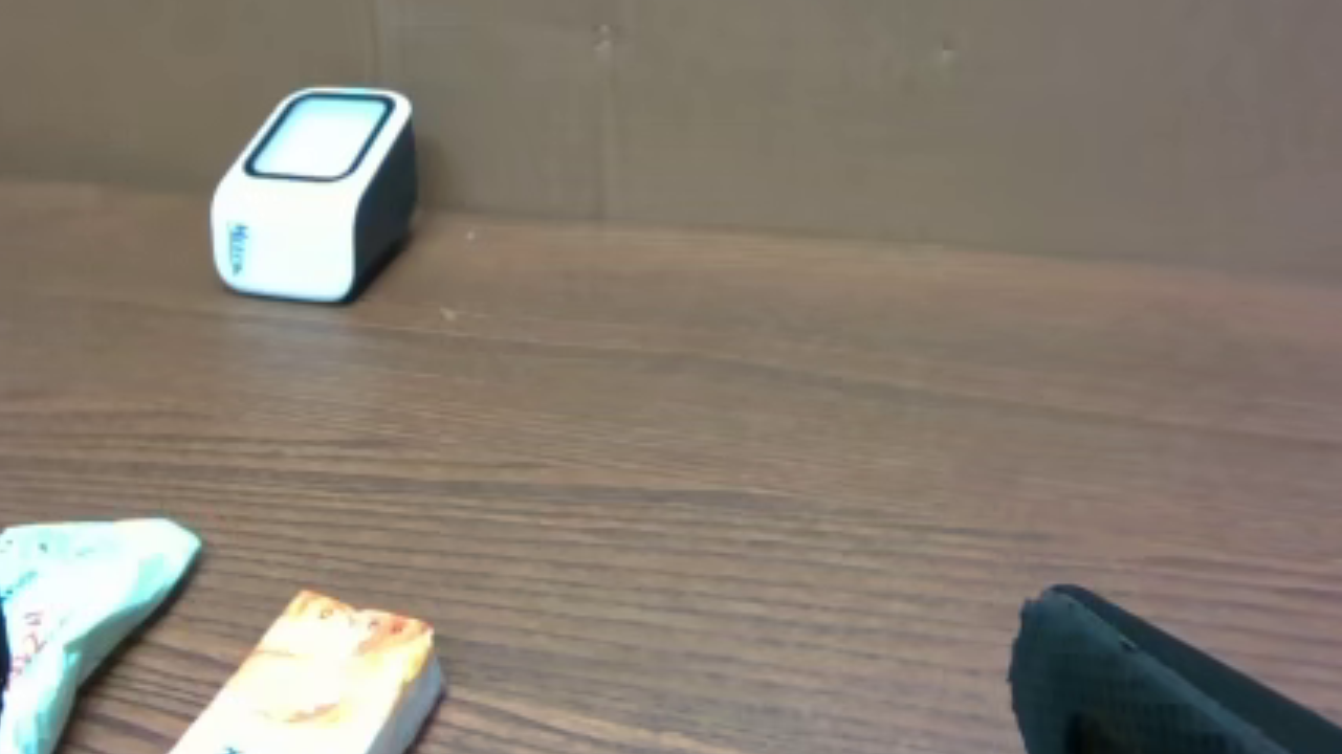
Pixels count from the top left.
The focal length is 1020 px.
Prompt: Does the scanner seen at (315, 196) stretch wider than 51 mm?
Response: yep

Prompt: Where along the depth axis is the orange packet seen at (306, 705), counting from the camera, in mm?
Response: The camera is 287 mm from the orange packet seen at (306, 705).

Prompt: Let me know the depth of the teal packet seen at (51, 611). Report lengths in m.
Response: It's 0.325 m away.

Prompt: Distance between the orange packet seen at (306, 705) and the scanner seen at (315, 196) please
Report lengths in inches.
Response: Looks like 12.4 in.

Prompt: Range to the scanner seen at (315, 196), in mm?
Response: It's about 552 mm away.

